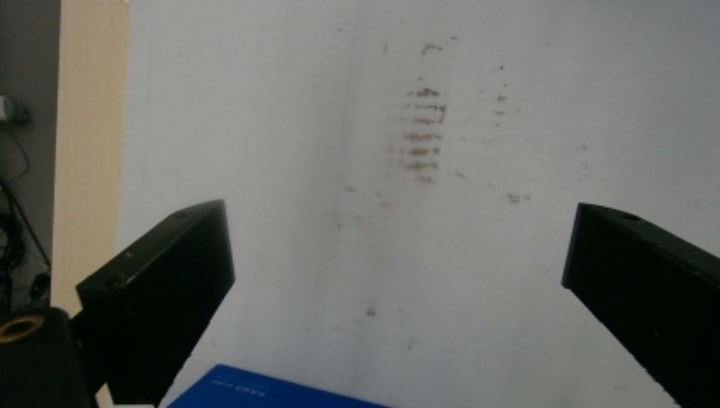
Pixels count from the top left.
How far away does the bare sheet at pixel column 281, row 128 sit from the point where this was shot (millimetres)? roughly 303 mm
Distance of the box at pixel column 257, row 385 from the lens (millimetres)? roughly 313 mm
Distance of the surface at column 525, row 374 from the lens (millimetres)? roughly 287 mm
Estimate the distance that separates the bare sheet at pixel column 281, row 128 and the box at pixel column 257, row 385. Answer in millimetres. roughly 218 mm
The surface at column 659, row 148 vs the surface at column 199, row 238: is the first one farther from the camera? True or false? true
